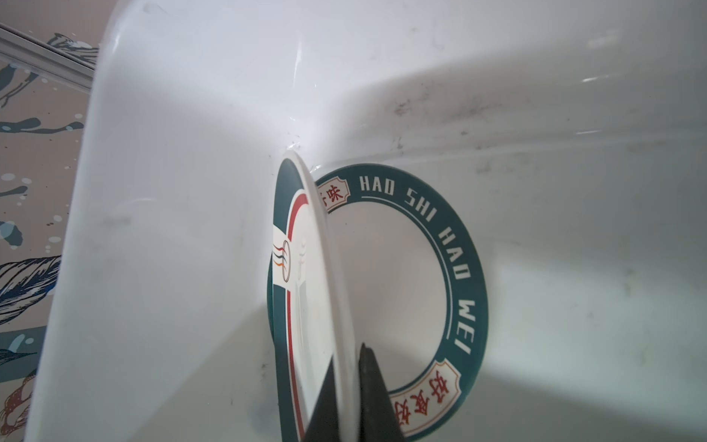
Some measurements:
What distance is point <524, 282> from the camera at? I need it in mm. 145 millimeters
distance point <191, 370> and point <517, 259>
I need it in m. 0.250 meters
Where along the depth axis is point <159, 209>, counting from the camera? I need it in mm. 182 millimeters
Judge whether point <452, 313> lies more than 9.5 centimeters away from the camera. yes
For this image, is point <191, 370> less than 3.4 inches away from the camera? no
